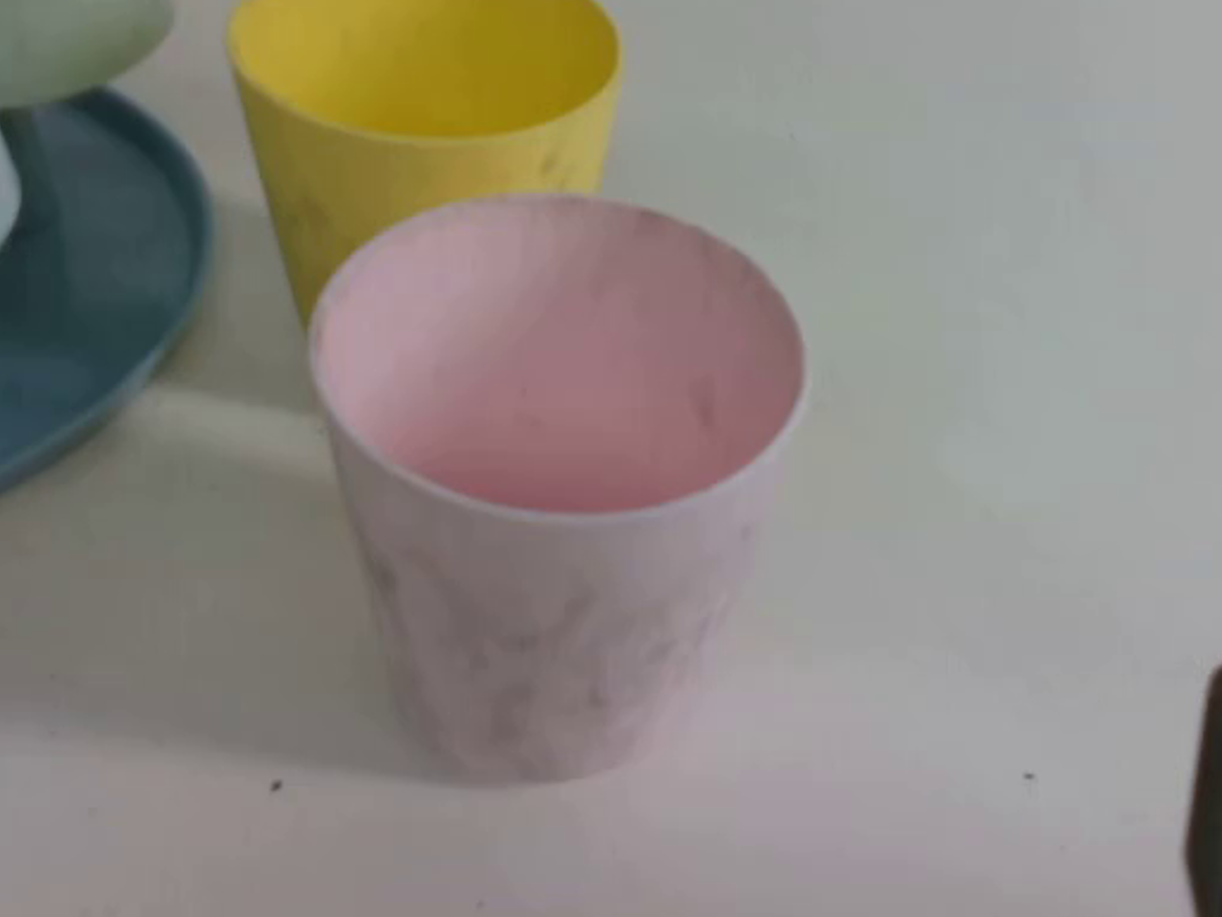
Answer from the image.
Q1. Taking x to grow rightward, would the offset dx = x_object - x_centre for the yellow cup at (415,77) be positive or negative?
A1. negative

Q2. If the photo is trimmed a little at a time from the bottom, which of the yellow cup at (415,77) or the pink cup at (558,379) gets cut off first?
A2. the pink cup

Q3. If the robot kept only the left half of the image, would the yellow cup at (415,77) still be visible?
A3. yes

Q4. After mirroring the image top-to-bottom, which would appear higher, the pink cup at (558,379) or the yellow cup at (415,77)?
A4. the pink cup

